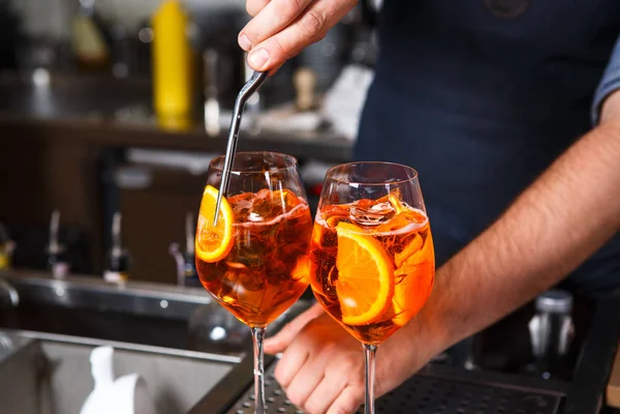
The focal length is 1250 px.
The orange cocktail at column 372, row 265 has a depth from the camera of 36.8 in.
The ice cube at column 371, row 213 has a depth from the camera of 37.6 in.
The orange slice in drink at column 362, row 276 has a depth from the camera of 37.1 in.
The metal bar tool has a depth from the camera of 37.8 in.
